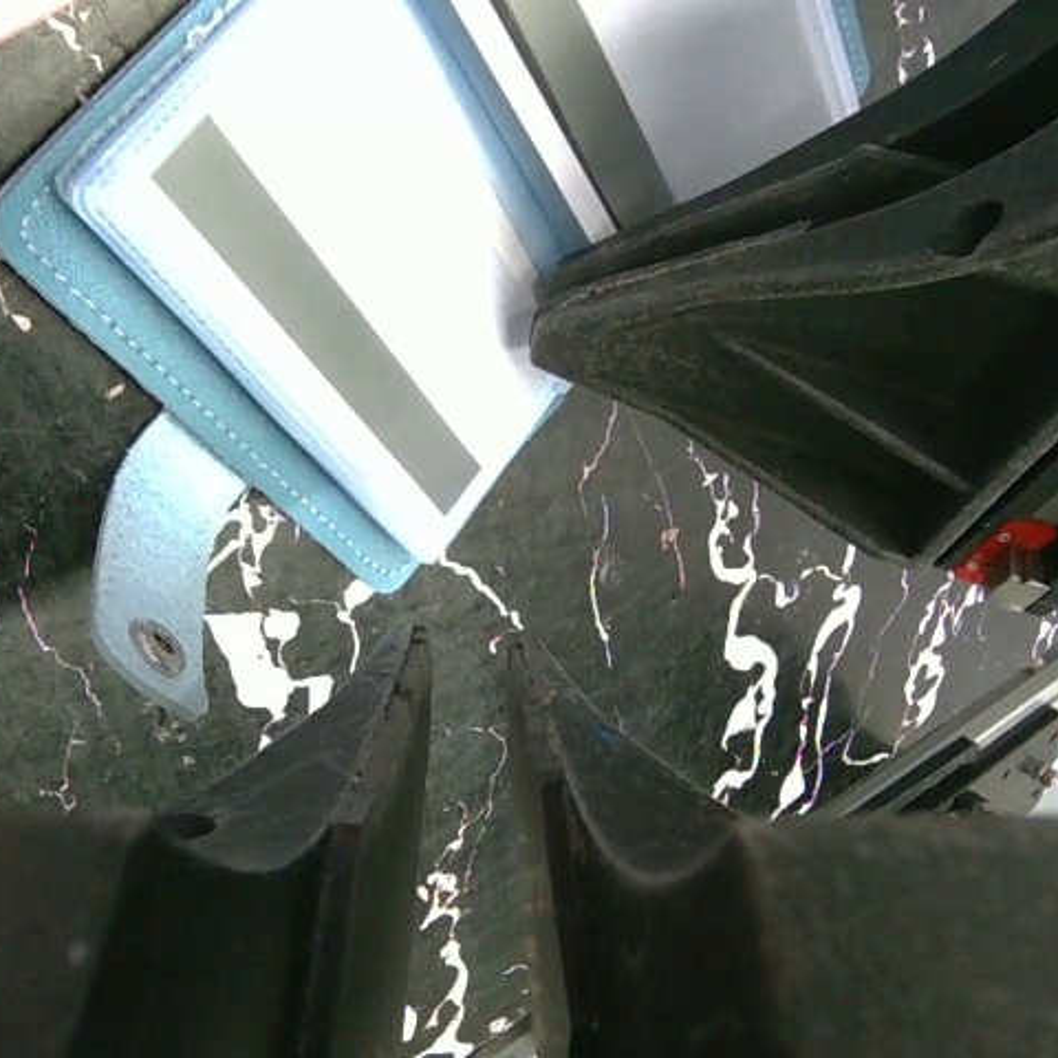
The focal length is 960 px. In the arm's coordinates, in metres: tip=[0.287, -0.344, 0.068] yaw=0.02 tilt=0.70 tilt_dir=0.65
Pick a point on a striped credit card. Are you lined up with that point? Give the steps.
Striped credit card: at (314, 289)
Spot straight below the gripper: (328, 534)
Gap right in the picture ~ -0.002 m
Gap up in the picture ~ 0.048 m
Picture right, in the arm's axes = (cos(yaw), sin(yaw)) = (cos(0.02), sin(0.02)) = (1.000, 0.020)
Picture up, in the arm's axes = (-sin(yaw), cos(yaw)) = (-0.020, 1.000)
Move = gap right * picture right + gap up * picture up = -0.002 * (1.000, 0.020) + 0.048 * (-0.020, 1.000) = (-0.003, 0.048) m
Target = tip + move = (0.287, -0.344) + (-0.003, 0.048) = (0.284, -0.296) m
Distance to move = sqrt((-0.003)**2 + 0.048**2) = 0.048 m
Lined up (within 0.02 m)? 0.048 >= 0.02, so no
